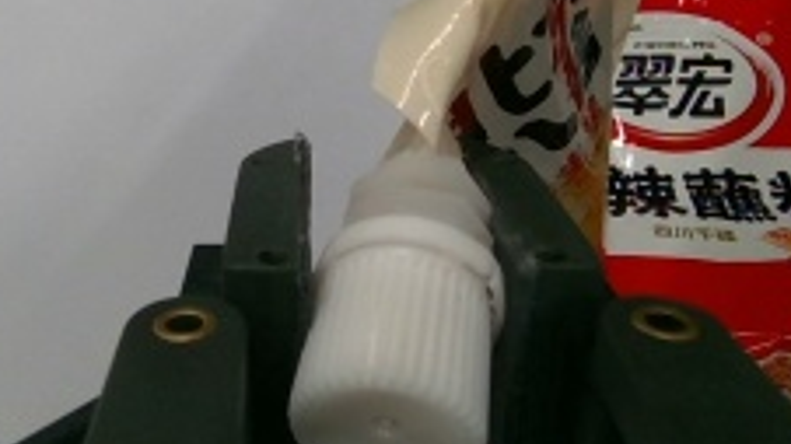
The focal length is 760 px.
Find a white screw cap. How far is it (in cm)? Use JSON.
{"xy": [386, 410], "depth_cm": 7.4}
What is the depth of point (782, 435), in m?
0.058
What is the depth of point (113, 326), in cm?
27.3
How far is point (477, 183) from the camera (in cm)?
9.7
